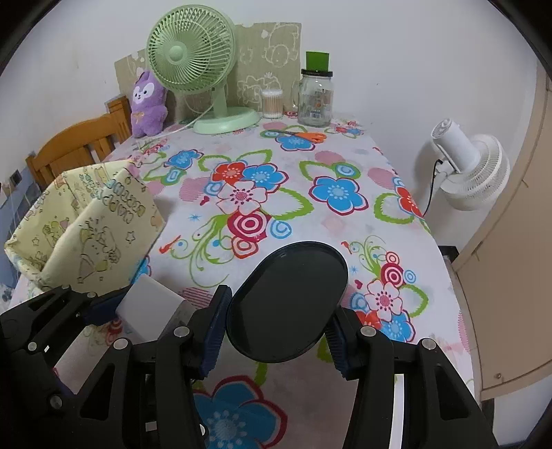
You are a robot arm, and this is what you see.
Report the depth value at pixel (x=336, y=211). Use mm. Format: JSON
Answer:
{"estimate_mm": 256}
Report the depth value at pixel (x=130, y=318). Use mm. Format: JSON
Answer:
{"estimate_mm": 106}
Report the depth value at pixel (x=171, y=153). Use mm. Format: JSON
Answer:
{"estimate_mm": 391}
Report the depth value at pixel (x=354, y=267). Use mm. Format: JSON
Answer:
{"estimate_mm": 201}
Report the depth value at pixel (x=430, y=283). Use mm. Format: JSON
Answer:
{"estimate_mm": 182}
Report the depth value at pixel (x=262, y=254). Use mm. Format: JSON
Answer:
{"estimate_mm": 215}
